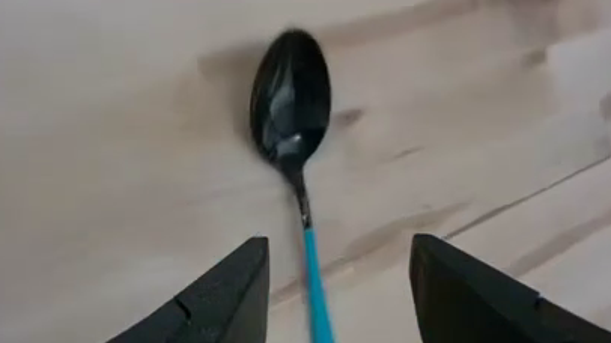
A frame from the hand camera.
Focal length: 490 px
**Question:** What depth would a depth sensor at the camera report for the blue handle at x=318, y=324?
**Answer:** The depth is 9.4 inches.

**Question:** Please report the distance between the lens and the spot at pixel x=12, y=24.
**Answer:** It's 7.4 inches away.

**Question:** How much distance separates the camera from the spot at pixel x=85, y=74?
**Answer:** 7.8 inches from the camera.

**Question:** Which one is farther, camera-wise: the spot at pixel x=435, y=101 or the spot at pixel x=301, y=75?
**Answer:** I think the spot at pixel x=435, y=101.

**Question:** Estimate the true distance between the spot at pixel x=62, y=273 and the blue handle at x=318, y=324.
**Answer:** I get 4.7 inches.

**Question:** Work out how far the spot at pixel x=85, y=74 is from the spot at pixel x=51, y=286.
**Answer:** I'd say 3.4 inches.

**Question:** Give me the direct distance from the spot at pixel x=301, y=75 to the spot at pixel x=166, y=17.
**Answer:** ~2.5 inches

